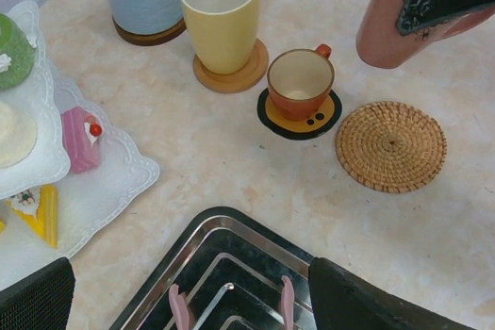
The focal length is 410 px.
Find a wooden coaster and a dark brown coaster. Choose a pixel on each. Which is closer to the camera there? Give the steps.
Wooden coaster: pixel (390, 138), depth ≈ 42.4 cm
Dark brown coaster: pixel (143, 41), depth ≈ 52.3 cm
Comparison: 42.4 < 52.3
Closer: wooden coaster
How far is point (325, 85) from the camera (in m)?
0.407
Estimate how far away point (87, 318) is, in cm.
40.8
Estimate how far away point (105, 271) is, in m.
0.423
